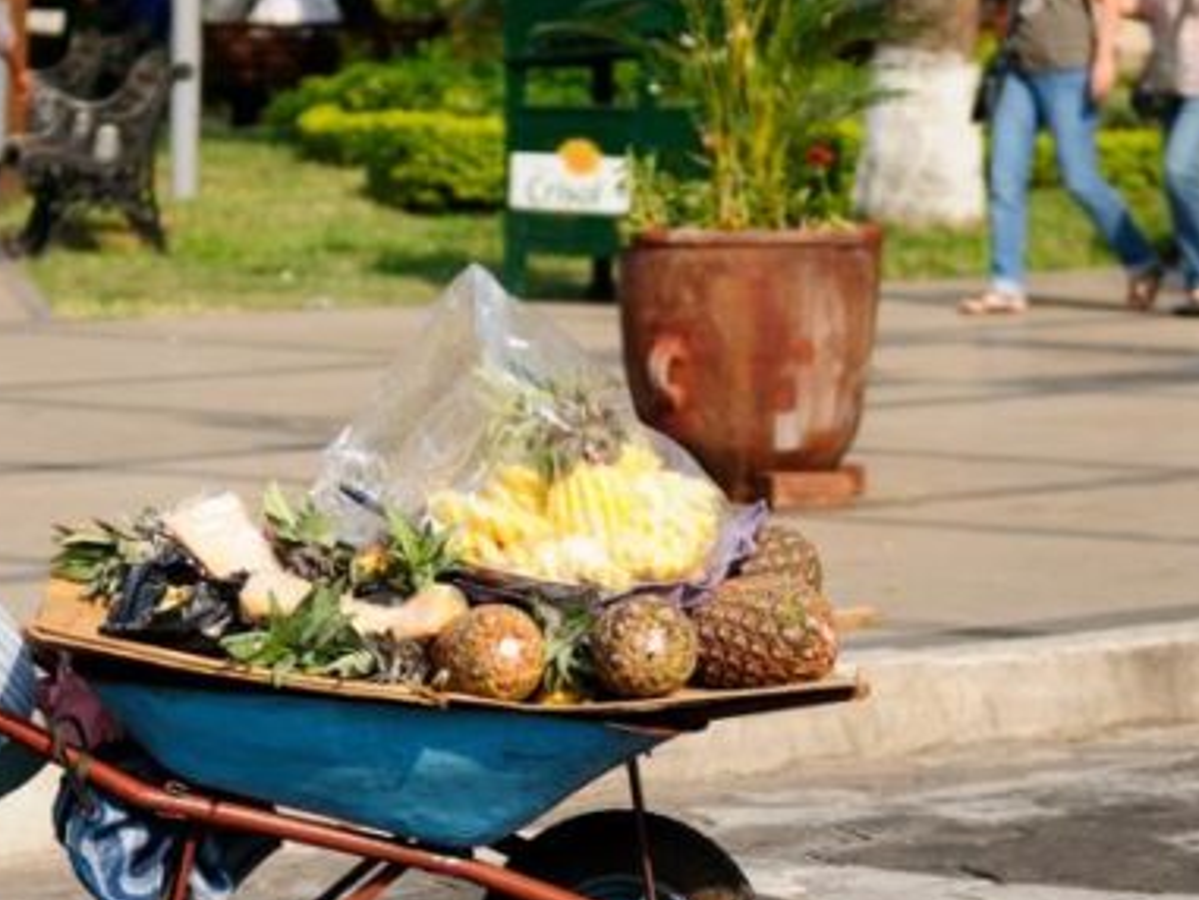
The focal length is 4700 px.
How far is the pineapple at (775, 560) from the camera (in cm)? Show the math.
Edges: (737, 566), (824, 584)
Actual span ≈ 12.6 cm
Span in the image = sqrt((824 - 737)^2 + (584 - 566)^2) = 89 px
Distance from the camera = focal length * actual span / span in the image = 4700 * 12.6 / 89 = 665.4 cm
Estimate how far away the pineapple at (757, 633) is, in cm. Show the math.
Edges: (695, 633), (838, 633)
Actual span ≈ 19.1 cm
Span in the image = 838 - 695 = 143 px
Distance from the camera = focal length * actual span / span in the image = 4700 * 19.1 / 143 = 627.8 cm
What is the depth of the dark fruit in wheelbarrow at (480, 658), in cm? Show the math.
Edges: (428, 651), (547, 651)
Actual span ≈ 15.6 cm
Span in the image = 547 - 428 = 119 px
Distance from the camera = focal length * actual span / span in the image = 4700 * 15.6 / 119 = 616.1 cm
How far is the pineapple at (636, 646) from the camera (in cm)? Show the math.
Edges: (588, 646), (698, 646)
Actual span ≈ 14.4 cm
Span in the image = 698 - 588 = 110 px
Distance from the camera = focal length * actual span / span in the image = 4700 * 14.4 / 110 = 615.3 cm
